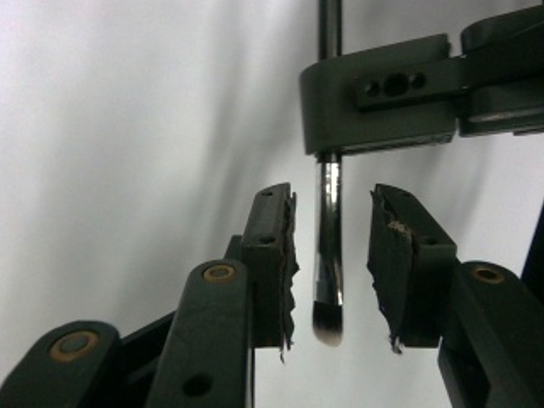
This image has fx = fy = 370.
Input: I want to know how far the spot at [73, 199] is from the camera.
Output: 175mm
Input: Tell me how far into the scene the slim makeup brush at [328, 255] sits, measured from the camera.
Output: 106mm
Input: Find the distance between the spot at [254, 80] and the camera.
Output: 178mm
